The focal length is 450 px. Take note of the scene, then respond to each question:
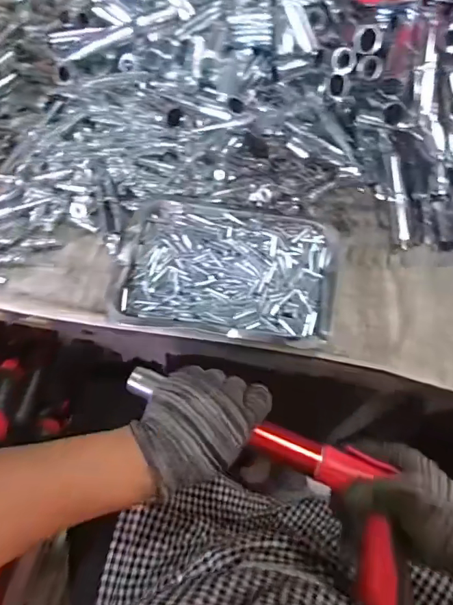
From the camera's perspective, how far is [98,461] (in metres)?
0.39

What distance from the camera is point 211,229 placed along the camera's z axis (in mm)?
551

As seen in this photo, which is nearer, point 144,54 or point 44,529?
point 44,529

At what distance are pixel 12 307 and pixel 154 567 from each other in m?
0.35

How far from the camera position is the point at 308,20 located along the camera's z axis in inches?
22.43

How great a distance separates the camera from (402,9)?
565 millimetres

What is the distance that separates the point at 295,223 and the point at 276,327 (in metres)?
0.14

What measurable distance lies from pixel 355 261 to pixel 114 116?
393mm

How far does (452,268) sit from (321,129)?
25.2 cm

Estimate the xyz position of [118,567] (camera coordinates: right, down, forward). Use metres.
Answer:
(-0.122, 0.295, 0.521)

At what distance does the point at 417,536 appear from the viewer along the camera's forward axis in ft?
1.16

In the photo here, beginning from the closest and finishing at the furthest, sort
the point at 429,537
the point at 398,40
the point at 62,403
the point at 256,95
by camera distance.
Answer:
the point at 429,537 → the point at 398,40 → the point at 256,95 → the point at 62,403

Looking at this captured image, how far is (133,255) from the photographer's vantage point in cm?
54.4

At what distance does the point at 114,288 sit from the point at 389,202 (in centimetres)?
36.7

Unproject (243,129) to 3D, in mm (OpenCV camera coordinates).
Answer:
(23, -242, 604)

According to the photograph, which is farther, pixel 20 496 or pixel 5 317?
pixel 5 317

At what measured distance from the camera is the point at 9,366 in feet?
2.01

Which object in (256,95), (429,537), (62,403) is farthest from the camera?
(62,403)

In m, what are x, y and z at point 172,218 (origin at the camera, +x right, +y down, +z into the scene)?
(-0.069, -0.111, 0.569)

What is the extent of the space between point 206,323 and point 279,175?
22.0 cm

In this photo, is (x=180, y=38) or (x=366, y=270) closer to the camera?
(x=366, y=270)

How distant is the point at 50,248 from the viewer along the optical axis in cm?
58.2

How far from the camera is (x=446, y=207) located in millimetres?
563
